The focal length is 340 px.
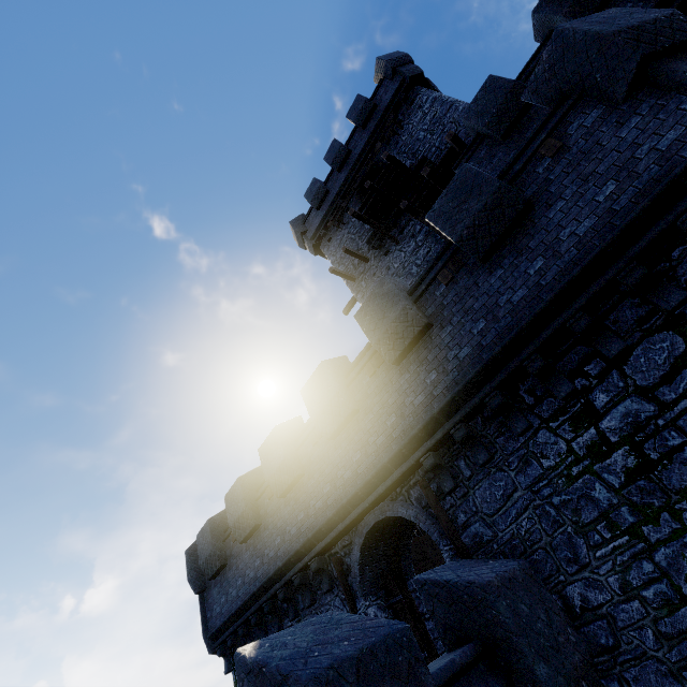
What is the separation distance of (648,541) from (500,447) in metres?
2.35

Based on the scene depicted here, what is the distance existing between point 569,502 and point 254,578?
10.2 m

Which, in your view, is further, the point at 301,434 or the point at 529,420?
the point at 301,434

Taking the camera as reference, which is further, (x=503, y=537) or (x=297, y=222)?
(x=297, y=222)

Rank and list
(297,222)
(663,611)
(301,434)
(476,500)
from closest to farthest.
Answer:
(663,611) < (476,500) < (301,434) < (297,222)

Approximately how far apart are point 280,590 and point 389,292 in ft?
31.2

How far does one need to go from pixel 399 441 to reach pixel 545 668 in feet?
14.1

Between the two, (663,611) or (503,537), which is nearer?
(663,611)

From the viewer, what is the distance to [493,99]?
10.4m

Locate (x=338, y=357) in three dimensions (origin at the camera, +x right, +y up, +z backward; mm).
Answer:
(-149, -446, -10570)

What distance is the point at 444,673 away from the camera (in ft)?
13.1

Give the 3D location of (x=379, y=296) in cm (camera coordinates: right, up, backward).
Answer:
(90, 117, -857)

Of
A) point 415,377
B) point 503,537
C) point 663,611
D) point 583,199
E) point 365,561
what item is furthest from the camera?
point 365,561

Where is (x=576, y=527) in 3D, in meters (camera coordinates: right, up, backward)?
(3.79, -2.99, -5.58)

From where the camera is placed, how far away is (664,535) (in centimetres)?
482

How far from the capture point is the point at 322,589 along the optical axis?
9406mm

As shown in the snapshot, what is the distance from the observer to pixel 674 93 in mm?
5234

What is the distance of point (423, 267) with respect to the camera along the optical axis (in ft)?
48.9

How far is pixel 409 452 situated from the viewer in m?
7.81

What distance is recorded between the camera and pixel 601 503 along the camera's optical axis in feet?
17.7

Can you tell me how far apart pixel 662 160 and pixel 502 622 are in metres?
6.98

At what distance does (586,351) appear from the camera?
5.91 meters

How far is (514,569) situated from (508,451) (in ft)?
6.65
